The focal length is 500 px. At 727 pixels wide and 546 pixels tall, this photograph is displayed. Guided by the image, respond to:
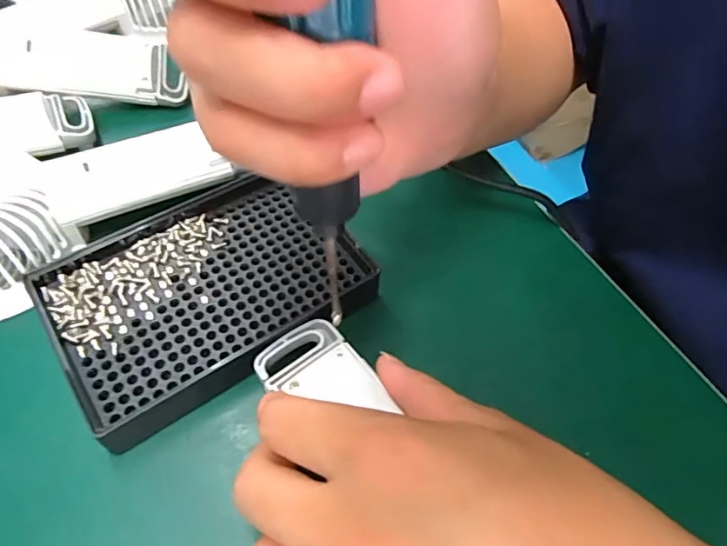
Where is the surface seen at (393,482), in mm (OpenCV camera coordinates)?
(8, 53, 129)

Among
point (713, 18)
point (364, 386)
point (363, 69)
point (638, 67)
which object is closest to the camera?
point (363, 69)

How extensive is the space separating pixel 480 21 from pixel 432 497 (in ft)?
0.398

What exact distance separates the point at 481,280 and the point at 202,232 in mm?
147

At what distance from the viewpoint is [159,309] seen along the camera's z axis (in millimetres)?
231

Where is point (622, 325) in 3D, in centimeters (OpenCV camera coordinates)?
(13.0, 2.7, 25.4)

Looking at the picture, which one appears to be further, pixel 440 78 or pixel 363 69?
pixel 440 78

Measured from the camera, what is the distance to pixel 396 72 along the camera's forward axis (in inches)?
4.70

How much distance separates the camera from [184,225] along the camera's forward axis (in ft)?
0.839

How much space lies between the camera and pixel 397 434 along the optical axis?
135 mm

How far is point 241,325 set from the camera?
23.0cm

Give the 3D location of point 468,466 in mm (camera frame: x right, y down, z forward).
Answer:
(27, 50, 132)

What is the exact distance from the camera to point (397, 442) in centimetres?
13.3

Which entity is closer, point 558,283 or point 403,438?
point 403,438

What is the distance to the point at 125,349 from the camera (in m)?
0.219

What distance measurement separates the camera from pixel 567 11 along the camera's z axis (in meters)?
0.288

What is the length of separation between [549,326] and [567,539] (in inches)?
5.68

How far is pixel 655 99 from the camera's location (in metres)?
0.267

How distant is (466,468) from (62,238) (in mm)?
223

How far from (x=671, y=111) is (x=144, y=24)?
0.338 metres

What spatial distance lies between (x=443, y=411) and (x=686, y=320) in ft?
0.636

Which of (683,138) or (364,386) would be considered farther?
(683,138)

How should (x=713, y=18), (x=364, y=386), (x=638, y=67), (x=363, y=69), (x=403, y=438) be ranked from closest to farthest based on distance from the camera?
(x=363, y=69) → (x=403, y=438) → (x=364, y=386) → (x=713, y=18) → (x=638, y=67)
